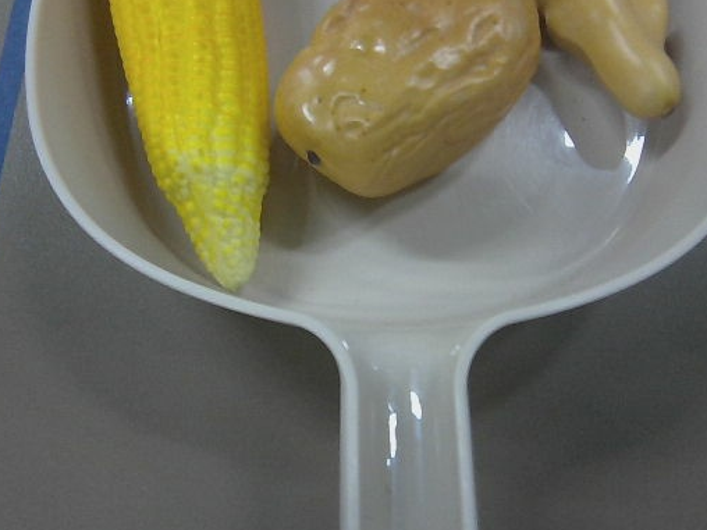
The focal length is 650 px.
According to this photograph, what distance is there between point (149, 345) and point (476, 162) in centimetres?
13.1

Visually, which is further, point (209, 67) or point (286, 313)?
point (209, 67)

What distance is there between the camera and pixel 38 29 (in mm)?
198

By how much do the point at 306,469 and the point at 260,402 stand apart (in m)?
0.03

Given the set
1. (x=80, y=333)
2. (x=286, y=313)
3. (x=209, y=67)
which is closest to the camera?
(x=286, y=313)

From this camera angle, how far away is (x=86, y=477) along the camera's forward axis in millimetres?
212

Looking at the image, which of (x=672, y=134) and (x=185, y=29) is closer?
(x=185, y=29)

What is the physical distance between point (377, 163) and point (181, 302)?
0.274 feet

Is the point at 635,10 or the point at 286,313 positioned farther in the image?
the point at 635,10

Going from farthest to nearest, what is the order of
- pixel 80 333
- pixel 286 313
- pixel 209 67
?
pixel 80 333, pixel 209 67, pixel 286 313

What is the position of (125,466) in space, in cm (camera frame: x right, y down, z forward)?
(-7.5, 6.7, 21.2)

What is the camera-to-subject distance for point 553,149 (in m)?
0.23

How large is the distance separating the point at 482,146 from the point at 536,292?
0.06 m

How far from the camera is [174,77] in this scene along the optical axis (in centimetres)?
20.2

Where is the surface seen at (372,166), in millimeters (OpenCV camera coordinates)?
(6, -31, 204)

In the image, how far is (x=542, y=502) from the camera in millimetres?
208

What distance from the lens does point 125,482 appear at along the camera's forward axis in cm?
21.1

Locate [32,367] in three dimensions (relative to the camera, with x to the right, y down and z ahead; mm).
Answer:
(-109, 35, 221)

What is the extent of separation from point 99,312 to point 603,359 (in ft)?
0.57

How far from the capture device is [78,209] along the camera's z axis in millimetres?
180

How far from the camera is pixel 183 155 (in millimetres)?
199

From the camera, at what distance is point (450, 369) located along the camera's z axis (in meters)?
0.15
